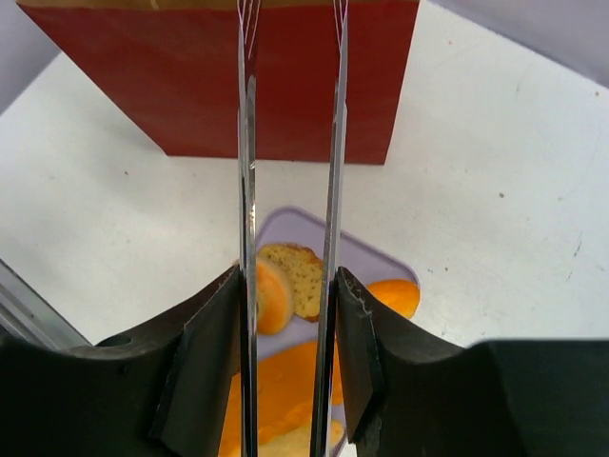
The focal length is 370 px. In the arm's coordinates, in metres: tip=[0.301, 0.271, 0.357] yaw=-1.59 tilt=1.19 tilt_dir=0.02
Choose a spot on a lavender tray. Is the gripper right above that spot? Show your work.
Lavender tray: at (288, 224)
Where the gripper would land: (328, 325)
Error right in the picture ≈ -0.052 m
Error up in the picture ≈ 0.132 m
Picture right, in the arm's axes = (cos(yaw), sin(yaw)) = (cos(-1.59), sin(-1.59)) = (-0.019, -1.000)
Picture up, in the arm's axes = (-sin(yaw), cos(yaw)) = (1.000, -0.019)
Move = error right * picture right + error up * picture up = -0.052 * (-0.019, -1.000) + 0.132 * (1.000, -0.019) = (0.133, 0.049) m
Goal = tip + move = (0.301, 0.271) + (0.133, 0.049) = (0.434, 0.320) m
Distance to move = sqrt(0.133^2 + 0.049^2) = 0.142 m
Lined up (within 0.02 m)? 0.142 >= 0.02, so no
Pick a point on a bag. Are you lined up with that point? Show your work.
Bag: at (162, 56)
Where the gripper would land: (328, 325)
Error right in the picture ≈ -0.137 m
Error up in the picture ≈ 0.222 m
Picture right, in the arm's axes = (cos(yaw), sin(yaw)) = (cos(-1.59), sin(-1.59)) = (-0.019, -1.000)
Picture up, in the arm's axes = (-sin(yaw), cos(yaw)) = (1.000, -0.019)
Move = error right * picture right + error up * picture up = -0.137 * (-0.019, -1.000) + 0.222 * (1.000, -0.019) = (0.225, 0.133) m
Goal = tip + move = (0.301, 0.271) + (0.225, 0.133) = (0.526, 0.404) m
Distance to move = sqrt(0.225^2 + 0.133^2) = 0.261 m
Lined up (within 0.02 m)? 0.261 >= 0.02, so no
